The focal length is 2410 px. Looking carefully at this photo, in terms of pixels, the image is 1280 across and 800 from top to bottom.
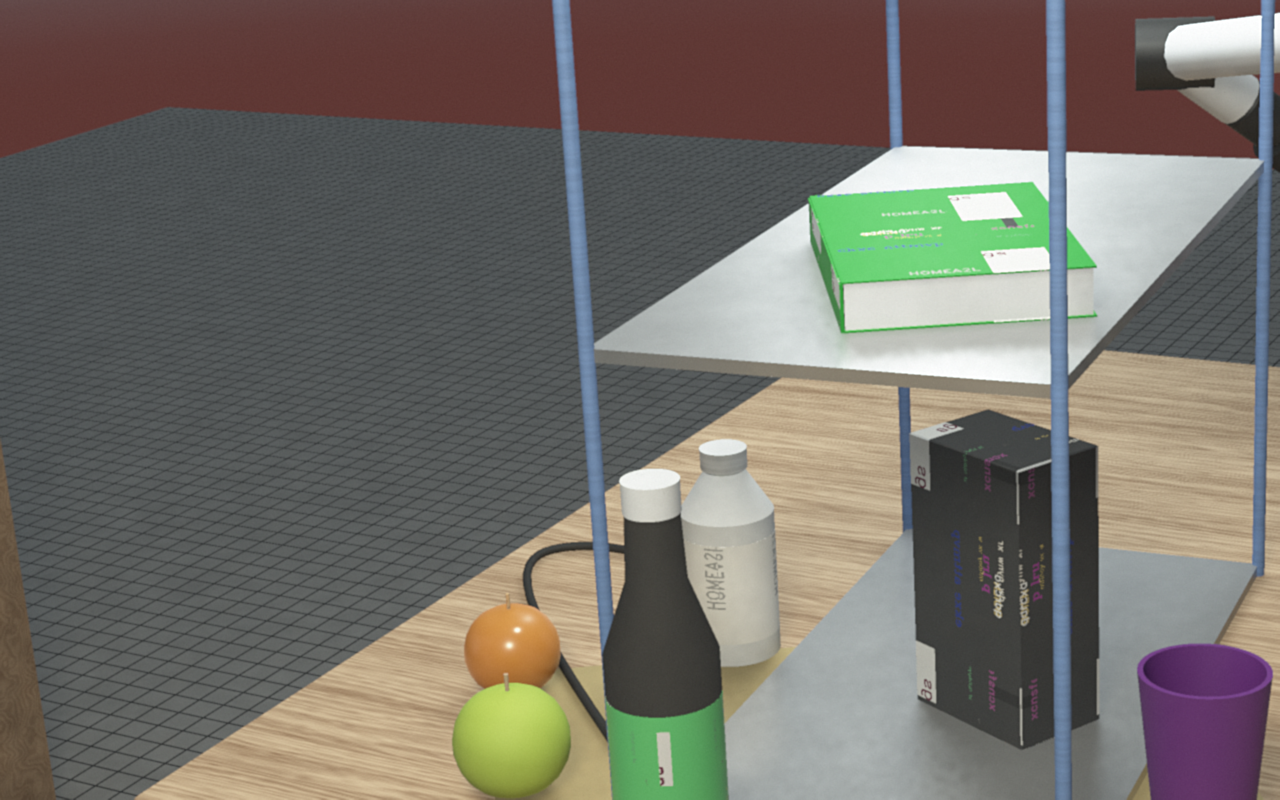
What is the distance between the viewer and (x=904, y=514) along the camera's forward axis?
1.71 m

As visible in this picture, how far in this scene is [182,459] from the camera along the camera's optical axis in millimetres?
4241

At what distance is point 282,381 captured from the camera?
4648mm

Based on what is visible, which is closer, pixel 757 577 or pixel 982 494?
pixel 982 494

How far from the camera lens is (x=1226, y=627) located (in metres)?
1.53

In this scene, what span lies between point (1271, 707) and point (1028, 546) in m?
0.21

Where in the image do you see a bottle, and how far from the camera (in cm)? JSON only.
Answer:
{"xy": [661, 659], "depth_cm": 119.4}

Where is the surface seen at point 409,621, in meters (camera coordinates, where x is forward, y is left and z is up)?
(1.637, 0.157, -0.151)

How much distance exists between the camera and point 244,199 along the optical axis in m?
6.18

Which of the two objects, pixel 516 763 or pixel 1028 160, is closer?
pixel 516 763

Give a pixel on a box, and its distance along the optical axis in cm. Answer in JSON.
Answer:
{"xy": [1001, 575], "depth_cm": 135.6}

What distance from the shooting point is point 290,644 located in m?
3.43

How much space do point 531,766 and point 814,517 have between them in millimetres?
482

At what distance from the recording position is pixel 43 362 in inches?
191.99

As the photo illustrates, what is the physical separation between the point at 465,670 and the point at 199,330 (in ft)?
11.75

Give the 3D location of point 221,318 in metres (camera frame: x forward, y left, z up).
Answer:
(5.107, 0.888, 0.173)

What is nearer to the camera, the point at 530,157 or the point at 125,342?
the point at 125,342

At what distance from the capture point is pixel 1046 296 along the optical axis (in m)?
1.22

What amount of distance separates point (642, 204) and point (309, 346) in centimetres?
124.8
